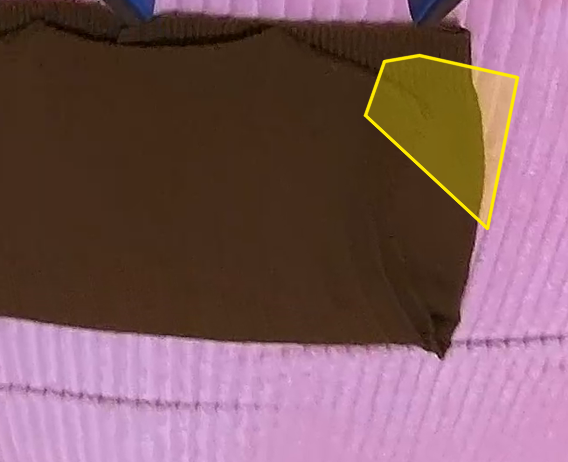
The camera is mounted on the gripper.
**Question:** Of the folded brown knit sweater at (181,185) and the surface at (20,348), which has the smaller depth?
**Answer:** The closer one is the folded brown knit sweater at (181,185).

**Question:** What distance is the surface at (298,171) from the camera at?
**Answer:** Somewhere near 439 mm.

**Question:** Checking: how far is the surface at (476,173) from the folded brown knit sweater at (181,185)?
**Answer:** Best guess: 207 mm.

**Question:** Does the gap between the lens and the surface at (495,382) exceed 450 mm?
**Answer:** yes

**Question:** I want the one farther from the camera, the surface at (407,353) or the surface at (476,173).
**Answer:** I'd go with the surface at (407,353).

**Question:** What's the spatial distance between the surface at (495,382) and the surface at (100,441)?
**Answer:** I get 374 mm.

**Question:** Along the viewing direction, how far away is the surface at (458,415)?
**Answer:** Around 584 mm.

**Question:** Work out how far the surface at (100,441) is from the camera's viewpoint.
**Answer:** Estimated at 586 mm.

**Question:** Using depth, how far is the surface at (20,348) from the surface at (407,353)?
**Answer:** My estimate is 336 mm.

